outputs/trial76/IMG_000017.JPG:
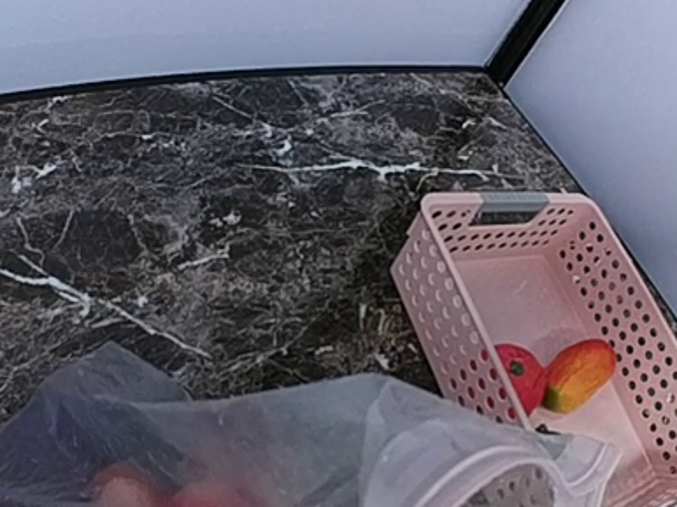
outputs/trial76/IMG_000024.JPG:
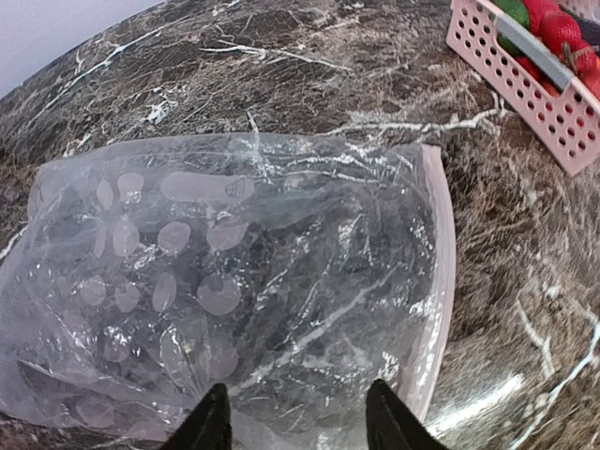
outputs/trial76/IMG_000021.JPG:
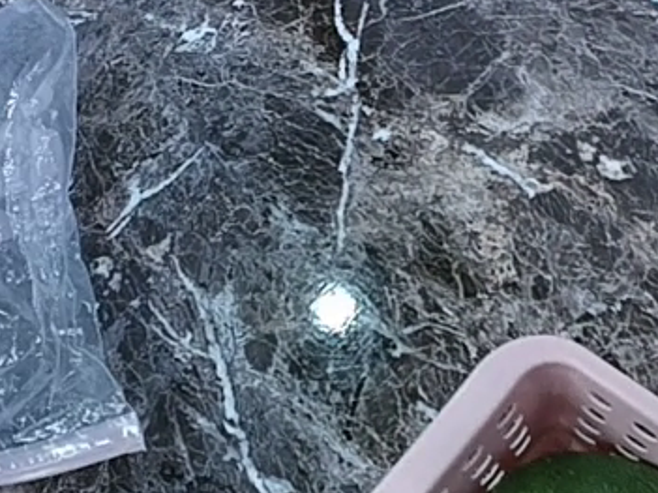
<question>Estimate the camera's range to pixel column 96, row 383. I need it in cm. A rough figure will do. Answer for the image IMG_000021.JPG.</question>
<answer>Pixel column 96, row 383 sits about 30 centimeters away.</answer>
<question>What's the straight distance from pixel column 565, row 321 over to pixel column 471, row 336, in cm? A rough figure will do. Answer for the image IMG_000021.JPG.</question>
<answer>Roughly 4 centimeters in a straight line.</answer>
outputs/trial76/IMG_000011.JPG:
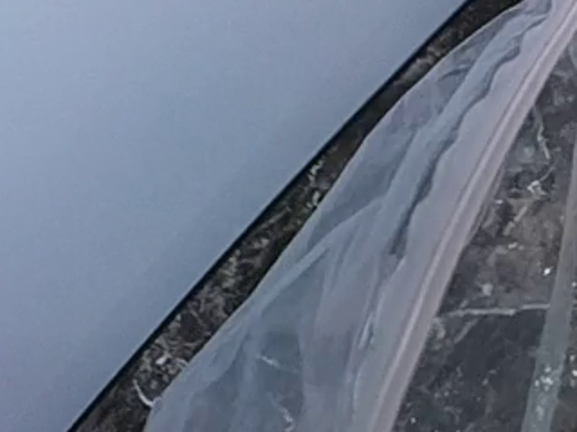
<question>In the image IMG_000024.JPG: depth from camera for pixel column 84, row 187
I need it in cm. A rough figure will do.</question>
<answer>Approximately 24 centimeters.</answer>
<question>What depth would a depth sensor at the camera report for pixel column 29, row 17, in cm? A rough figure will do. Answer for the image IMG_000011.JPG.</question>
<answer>43 centimeters or so.</answer>
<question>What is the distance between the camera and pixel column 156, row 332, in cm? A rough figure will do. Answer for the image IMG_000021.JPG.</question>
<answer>30 centimeters.</answer>
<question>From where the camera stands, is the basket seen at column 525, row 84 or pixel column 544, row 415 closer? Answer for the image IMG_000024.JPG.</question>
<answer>I'd say pixel column 544, row 415.</answer>
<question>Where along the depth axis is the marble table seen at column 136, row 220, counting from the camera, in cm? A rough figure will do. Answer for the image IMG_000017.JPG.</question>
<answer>The marble table seen at column 136, row 220 sits about 45 centimeters away.</answer>
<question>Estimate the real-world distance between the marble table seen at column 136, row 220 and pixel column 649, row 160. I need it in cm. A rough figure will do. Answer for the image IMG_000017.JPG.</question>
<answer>Somewhere around 61 centimeters.</answer>
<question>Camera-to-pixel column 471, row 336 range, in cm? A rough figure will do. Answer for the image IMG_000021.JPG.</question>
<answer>I'd estimate 25 centimeters.</answer>
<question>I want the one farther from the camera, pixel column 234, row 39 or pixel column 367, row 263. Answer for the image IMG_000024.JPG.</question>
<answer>I'd go with pixel column 234, row 39.</answer>
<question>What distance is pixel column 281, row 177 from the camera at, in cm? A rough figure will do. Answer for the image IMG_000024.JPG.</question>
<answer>Its depth is about 24 centimeters.</answer>
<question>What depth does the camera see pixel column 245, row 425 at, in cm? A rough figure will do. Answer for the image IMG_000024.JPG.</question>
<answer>About 18 centimeters.</answer>
